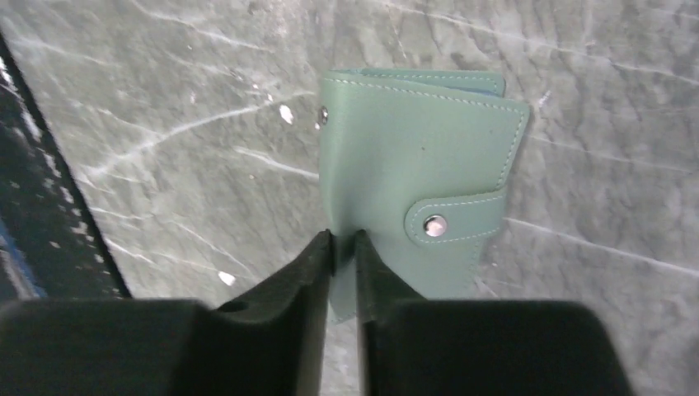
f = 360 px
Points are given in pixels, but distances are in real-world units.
So how far is the spot at [615, 322] from the spot at [91, 19]? No need to be exact.
Answer:
29 cm.
How far is the spot at [563, 199] from where the picture was taken? No need to be exact.
Answer:
16 cm.
Checking: how far is the spot at [553, 297] from the spot at [563, 199]? No need to be exact.
Answer:
5 cm.
Could you estimate how far the spot at [467, 79] is from the camera? No need to be exact.
Answer:
14 cm.
